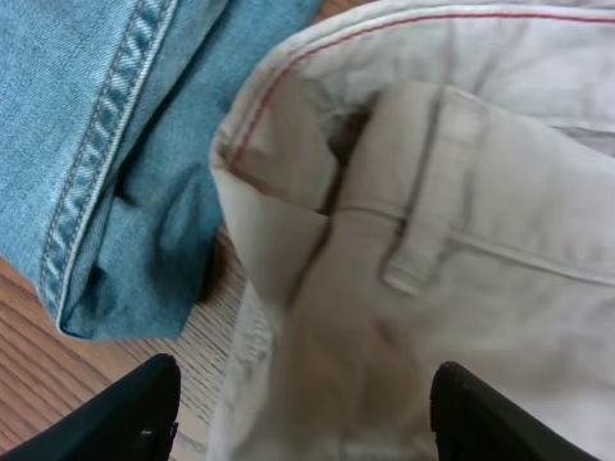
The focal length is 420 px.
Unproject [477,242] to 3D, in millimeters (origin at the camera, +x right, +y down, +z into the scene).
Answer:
(60, 4, 148)

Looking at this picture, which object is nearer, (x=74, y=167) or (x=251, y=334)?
(x=74, y=167)

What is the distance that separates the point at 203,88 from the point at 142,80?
0.075 ft

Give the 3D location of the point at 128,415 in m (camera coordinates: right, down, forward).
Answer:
(-0.030, 0.032, 0.071)

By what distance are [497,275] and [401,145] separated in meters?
0.06

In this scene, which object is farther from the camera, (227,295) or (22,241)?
(227,295)

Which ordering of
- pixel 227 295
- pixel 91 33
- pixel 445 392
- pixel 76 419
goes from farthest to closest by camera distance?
1. pixel 227 295
2. pixel 91 33
3. pixel 445 392
4. pixel 76 419

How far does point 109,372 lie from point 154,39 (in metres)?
0.14

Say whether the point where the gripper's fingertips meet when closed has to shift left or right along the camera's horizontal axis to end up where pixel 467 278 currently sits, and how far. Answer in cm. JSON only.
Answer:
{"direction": "right", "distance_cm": 5.8}

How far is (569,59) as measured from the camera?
14.0 cm

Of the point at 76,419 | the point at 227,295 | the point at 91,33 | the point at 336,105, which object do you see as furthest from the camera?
the point at 227,295

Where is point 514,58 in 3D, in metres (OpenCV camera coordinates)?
(0.071, -0.059, 0.141)

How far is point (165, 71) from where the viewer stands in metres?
0.13

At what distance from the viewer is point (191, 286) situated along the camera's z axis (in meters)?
0.15

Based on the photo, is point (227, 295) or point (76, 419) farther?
point (227, 295)

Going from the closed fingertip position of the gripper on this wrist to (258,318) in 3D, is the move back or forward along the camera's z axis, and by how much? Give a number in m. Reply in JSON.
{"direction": "forward", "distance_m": 0.071}

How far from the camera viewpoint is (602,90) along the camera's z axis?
0.461 feet

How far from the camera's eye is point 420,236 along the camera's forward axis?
0.14m

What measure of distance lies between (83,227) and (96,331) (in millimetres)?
40

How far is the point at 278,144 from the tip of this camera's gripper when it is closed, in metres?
0.08

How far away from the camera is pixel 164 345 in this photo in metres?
0.18

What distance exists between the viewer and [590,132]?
145mm

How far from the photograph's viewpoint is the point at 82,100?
0.427 ft

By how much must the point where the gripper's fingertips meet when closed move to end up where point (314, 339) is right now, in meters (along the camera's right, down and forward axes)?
(0.003, 0.004, 0.050)

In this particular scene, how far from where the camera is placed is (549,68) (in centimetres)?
14.1

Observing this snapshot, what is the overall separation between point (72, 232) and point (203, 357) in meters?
0.07
